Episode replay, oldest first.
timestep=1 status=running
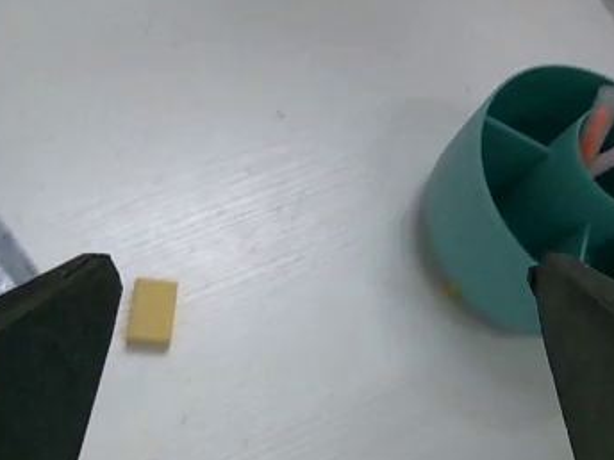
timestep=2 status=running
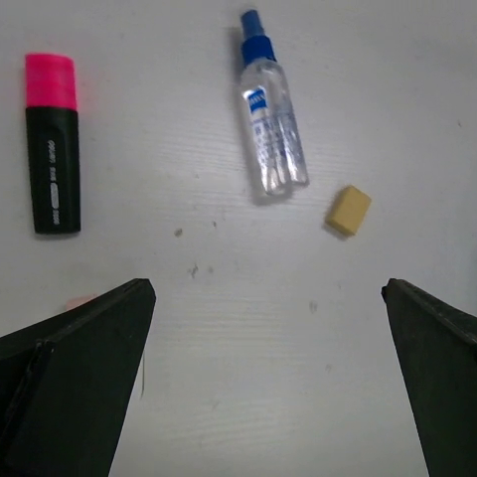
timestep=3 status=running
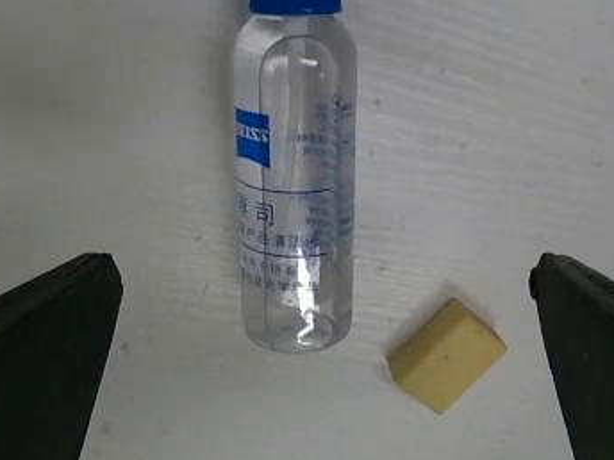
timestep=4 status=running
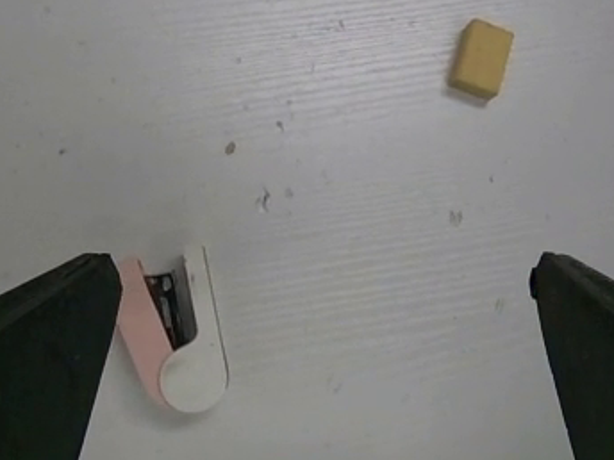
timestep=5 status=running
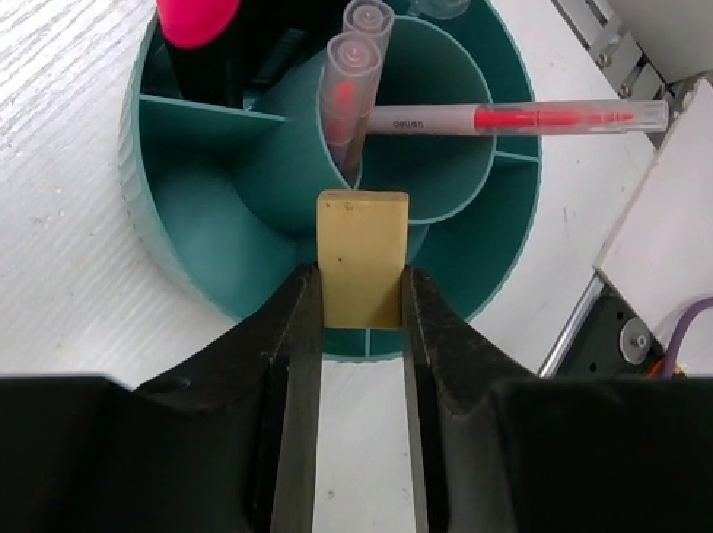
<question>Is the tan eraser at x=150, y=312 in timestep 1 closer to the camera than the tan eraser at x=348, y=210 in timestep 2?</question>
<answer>Nope.</answer>
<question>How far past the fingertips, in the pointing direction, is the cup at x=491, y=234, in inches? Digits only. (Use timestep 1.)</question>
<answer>5.0</answer>
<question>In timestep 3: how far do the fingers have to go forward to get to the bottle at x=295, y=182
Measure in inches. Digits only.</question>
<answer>1.2</answer>
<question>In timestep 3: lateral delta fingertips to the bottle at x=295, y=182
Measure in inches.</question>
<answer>0.3 to the left</answer>
